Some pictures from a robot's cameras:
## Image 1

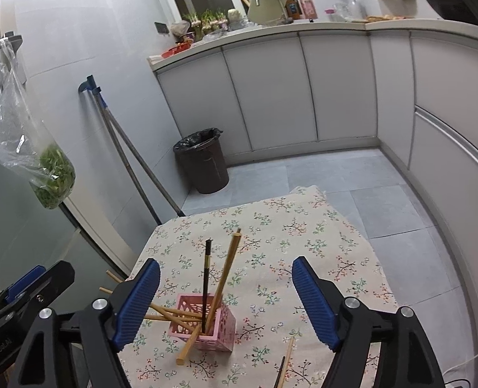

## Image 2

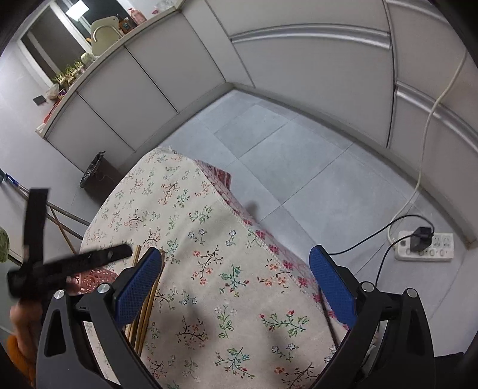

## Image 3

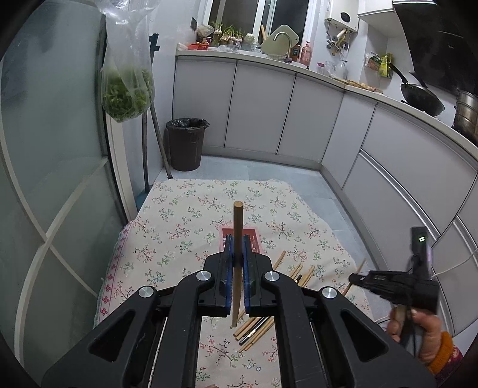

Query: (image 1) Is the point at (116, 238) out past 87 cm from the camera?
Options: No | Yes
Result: No
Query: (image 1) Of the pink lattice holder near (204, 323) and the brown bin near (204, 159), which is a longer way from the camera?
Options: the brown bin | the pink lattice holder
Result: the brown bin
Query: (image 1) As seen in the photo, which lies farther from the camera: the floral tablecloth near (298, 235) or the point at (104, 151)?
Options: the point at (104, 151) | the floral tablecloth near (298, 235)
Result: the point at (104, 151)
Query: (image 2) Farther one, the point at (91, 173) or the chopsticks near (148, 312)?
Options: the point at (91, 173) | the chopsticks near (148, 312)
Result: the point at (91, 173)
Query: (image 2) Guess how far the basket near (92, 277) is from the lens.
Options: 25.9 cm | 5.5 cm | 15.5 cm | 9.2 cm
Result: 25.9 cm
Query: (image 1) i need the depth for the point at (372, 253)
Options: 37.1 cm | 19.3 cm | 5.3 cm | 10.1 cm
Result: 37.1 cm
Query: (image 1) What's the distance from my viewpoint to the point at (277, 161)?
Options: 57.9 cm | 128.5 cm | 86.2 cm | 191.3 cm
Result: 128.5 cm
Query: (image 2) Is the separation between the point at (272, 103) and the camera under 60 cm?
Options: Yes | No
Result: No
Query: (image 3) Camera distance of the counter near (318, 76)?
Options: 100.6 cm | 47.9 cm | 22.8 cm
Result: 100.6 cm
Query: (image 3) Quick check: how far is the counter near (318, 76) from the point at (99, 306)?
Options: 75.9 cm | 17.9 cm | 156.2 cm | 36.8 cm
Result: 156.2 cm
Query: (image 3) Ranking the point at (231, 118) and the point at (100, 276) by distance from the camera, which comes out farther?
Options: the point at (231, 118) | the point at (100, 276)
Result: the point at (231, 118)
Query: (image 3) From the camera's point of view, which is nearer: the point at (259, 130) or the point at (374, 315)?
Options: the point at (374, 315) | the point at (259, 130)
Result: the point at (374, 315)
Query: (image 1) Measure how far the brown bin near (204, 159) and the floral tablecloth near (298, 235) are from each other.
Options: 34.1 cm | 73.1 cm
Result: 73.1 cm
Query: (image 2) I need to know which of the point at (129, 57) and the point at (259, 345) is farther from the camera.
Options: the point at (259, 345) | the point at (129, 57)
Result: the point at (129, 57)
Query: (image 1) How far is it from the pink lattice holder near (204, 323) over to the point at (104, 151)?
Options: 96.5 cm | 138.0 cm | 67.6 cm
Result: 67.6 cm
